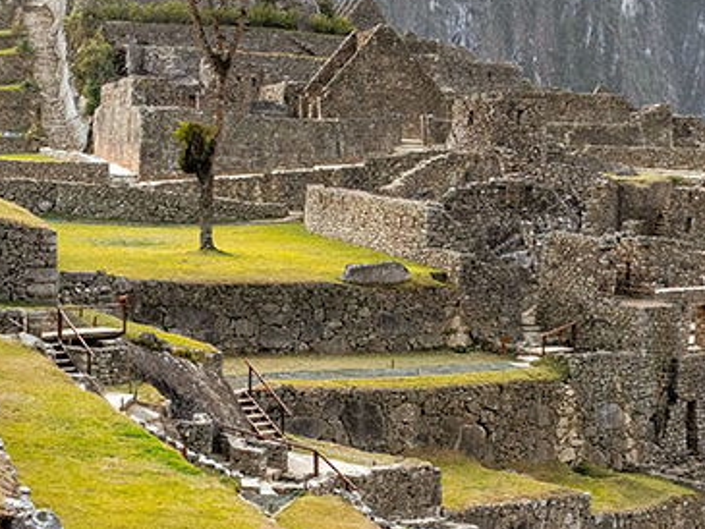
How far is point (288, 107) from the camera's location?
43.2 m

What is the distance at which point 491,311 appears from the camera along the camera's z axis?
85.3ft

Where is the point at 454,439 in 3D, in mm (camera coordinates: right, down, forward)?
(1664, 2780, 22043)

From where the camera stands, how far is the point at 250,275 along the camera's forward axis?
24.8m

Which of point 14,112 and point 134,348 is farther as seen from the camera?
point 14,112

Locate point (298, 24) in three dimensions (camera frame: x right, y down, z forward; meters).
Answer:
(-2.11, -9.48, 52.89)

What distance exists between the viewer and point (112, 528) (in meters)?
9.98

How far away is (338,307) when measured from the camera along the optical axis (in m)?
24.6

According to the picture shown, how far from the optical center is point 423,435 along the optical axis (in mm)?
21620

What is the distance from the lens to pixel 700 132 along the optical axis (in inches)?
2012

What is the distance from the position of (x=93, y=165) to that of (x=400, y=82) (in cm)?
1217

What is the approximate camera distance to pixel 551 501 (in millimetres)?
18712

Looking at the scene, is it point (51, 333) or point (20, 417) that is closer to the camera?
point (20, 417)

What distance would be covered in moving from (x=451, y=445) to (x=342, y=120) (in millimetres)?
20880

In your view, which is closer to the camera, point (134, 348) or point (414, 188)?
point (134, 348)

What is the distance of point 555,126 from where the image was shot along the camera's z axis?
139 feet

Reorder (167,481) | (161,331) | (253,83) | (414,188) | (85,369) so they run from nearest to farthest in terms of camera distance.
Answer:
(167,481)
(85,369)
(161,331)
(414,188)
(253,83)

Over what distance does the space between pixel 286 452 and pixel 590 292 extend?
34.6 ft

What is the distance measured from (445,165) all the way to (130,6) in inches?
763

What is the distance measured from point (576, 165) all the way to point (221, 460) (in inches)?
940

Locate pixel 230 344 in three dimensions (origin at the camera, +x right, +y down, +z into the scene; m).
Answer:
(-2.05, 1.33, 23.44)

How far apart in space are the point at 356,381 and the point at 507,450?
3.01 metres

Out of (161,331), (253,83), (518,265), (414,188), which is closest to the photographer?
(161,331)
